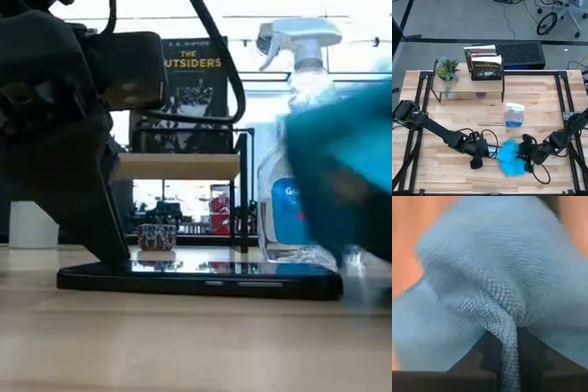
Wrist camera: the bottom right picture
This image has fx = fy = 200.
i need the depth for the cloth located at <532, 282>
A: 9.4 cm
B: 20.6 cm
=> A
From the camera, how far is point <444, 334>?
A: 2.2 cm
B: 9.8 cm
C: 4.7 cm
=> B
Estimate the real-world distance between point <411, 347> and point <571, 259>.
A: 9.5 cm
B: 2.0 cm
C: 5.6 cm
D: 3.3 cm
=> A
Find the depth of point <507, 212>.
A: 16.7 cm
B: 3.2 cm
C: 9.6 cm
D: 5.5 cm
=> C
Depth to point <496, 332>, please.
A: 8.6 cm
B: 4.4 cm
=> A
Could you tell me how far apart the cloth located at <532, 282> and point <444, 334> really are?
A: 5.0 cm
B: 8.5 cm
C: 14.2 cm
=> A
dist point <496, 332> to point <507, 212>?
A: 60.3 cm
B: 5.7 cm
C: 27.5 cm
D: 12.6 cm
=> B
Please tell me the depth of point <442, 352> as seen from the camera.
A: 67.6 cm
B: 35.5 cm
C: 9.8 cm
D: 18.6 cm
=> C
